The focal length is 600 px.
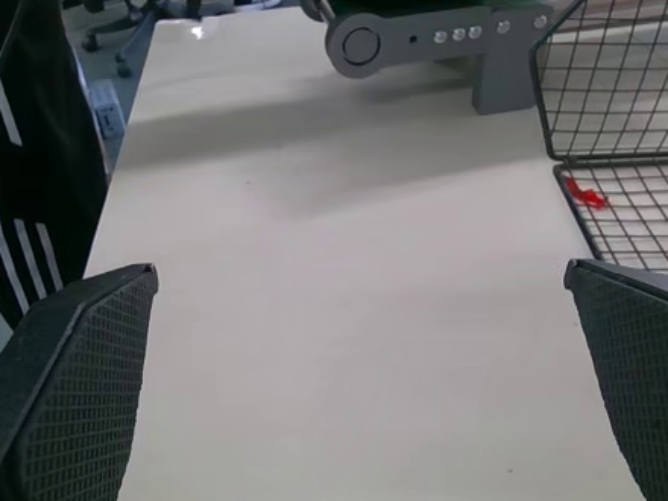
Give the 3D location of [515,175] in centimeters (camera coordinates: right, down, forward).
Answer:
(10.1, -4.2, 33.6)

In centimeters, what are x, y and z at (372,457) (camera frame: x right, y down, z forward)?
(1.4, 7.2, 20.8)

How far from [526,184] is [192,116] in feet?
0.74

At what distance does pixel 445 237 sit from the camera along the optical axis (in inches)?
11.69

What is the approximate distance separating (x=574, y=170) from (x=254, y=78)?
0.785 feet

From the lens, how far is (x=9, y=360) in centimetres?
6.6

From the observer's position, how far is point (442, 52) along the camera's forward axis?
361mm

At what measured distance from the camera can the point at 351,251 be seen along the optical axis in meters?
0.29

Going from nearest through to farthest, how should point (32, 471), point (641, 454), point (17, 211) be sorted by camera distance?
point (32, 471)
point (641, 454)
point (17, 211)

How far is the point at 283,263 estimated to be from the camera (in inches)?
11.33

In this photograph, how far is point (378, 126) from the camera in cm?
38.4

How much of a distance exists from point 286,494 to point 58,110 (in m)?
0.62

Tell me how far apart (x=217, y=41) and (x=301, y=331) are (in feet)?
1.16

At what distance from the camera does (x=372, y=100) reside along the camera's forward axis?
409mm

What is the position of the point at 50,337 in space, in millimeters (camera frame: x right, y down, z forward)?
(-33, 10, 69)

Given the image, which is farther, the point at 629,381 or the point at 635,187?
the point at 635,187

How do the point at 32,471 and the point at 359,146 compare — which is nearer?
the point at 32,471

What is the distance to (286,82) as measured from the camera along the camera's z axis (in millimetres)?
440

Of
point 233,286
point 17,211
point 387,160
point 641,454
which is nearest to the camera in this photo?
point 641,454

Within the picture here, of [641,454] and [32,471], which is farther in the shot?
[641,454]

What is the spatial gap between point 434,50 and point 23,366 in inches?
13.27

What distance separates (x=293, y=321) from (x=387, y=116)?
7.39 inches

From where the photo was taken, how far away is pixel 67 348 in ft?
0.22
